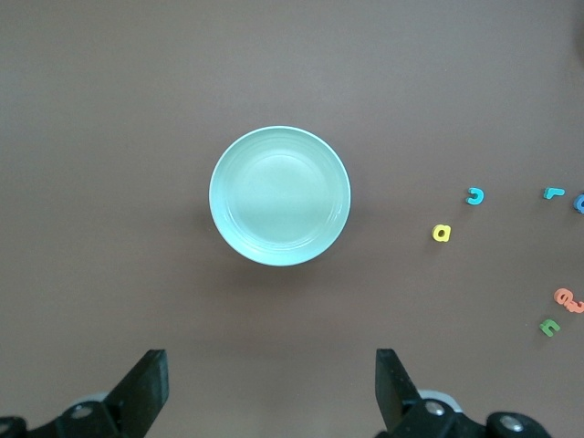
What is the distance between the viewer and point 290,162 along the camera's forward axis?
1.643 ft

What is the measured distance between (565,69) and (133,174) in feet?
2.055

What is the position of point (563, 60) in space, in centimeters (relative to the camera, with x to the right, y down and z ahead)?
(37.3, -22.5, 48.7)

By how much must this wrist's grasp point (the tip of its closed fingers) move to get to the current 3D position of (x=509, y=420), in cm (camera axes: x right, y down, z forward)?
(6.9, -0.8, -6.9)

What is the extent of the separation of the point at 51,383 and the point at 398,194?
0.636m

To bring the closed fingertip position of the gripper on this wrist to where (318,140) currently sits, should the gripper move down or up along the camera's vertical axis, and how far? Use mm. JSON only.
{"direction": "up", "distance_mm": 173}

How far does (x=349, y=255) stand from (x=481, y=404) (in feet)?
1.189

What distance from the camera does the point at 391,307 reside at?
562mm

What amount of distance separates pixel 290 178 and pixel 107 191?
0.267 meters

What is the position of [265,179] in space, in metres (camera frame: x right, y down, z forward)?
(-0.041, -0.062, 0.505)

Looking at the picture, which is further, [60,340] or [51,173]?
[60,340]

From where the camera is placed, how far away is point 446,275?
1.810 feet

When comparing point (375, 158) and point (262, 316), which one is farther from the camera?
point (262, 316)

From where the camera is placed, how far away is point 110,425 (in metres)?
0.099

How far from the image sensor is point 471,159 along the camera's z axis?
20.20 inches

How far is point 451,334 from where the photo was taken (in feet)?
1.885

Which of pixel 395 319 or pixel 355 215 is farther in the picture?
pixel 395 319

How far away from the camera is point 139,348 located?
567 mm

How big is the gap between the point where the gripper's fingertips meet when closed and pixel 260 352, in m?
0.438

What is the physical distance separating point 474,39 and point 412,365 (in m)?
0.501

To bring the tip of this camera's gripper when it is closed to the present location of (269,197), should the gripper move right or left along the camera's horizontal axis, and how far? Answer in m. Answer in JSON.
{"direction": "left", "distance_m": 0.026}

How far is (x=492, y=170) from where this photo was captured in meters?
0.517

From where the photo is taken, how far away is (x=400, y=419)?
11.4 cm

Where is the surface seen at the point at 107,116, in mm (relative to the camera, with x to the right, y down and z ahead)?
(-261, -148, 488)

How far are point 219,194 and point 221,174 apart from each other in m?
0.028
